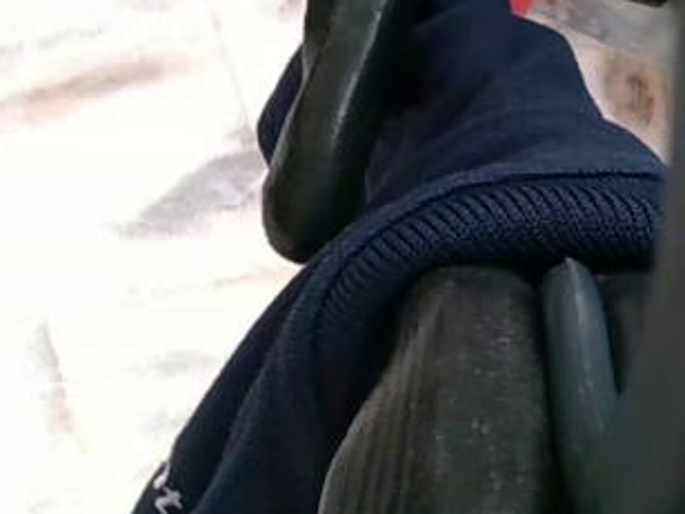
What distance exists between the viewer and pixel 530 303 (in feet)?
0.244

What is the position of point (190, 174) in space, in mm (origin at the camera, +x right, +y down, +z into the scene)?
(-171, -95, 1066)

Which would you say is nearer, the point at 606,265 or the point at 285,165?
the point at 606,265

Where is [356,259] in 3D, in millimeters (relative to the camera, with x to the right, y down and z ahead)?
(2, 0, 87)

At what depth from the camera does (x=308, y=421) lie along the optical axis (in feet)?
0.313

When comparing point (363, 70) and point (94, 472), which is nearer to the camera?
point (363, 70)

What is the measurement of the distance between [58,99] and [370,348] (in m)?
1.062

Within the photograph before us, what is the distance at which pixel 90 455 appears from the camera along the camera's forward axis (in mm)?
862

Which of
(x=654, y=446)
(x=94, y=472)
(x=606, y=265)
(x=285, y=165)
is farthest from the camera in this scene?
(x=94, y=472)

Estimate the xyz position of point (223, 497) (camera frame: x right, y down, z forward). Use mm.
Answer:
(-13, 28, 109)

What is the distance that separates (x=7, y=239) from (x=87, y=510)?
296 mm

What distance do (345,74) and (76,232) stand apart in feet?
2.873

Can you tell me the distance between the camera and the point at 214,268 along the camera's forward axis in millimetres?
1003

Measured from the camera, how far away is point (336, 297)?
8.9 cm

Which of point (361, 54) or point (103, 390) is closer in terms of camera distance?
point (361, 54)

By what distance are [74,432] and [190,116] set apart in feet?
1.355

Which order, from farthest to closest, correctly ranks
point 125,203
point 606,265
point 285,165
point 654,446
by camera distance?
point 125,203 > point 285,165 > point 606,265 > point 654,446

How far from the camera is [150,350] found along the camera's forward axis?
933 millimetres

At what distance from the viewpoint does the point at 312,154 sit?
154 mm

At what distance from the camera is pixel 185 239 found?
1.014 m

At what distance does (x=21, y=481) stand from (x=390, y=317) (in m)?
0.821

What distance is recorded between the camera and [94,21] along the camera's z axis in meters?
1.167

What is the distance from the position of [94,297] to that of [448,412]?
3.036 ft
